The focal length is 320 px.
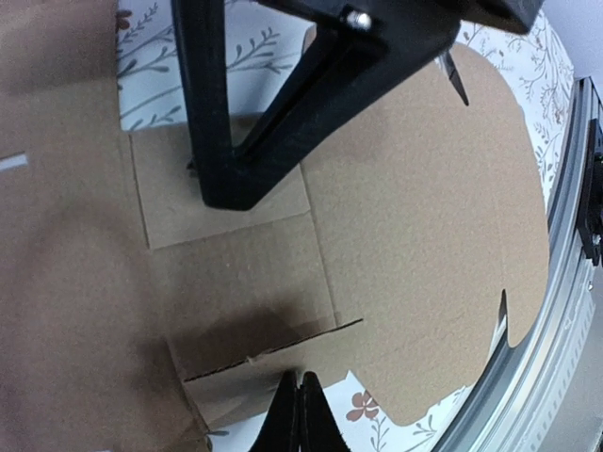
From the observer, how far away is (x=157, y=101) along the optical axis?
0.098 m

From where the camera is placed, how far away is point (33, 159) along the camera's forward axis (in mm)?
80

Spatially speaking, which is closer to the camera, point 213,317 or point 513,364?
point 213,317

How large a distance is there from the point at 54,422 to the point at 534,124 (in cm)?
33.3

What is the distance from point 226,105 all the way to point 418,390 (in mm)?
143

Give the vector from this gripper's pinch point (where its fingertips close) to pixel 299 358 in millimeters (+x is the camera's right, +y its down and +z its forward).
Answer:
(0, -3, 16)

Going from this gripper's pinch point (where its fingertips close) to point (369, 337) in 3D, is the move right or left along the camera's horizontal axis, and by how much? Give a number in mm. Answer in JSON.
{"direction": "right", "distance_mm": 28}

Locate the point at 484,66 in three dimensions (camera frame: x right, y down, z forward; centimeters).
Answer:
(12.6, -10.4, 17.5)

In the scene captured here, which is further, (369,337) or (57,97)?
(369,337)

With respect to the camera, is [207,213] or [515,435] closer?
[207,213]

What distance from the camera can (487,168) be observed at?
0.530 feet

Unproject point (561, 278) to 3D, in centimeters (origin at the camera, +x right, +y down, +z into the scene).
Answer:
(21.5, 4.7, 20.0)

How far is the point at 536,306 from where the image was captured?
17.8cm

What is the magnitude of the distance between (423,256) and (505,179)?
0.292 feet

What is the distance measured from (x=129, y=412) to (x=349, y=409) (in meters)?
0.085

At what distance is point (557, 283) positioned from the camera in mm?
197

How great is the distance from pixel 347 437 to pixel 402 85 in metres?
0.163

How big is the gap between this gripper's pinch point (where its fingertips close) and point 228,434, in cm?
3.6

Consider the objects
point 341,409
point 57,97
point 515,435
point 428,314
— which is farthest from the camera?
point 515,435

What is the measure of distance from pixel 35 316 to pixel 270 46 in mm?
131

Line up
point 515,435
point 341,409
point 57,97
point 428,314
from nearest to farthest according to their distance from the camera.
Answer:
point 57,97 → point 341,409 → point 428,314 → point 515,435

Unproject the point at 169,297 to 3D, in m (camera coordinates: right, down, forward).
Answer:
(-0.041, 0.024, 0.095)

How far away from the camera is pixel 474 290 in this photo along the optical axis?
0.490 feet

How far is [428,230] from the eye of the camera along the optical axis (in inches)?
5.44

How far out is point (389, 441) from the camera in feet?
0.405

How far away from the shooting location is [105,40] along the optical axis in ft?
0.298

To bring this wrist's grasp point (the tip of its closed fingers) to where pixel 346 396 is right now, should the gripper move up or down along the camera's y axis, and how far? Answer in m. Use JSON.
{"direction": "down", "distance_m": 0.019}
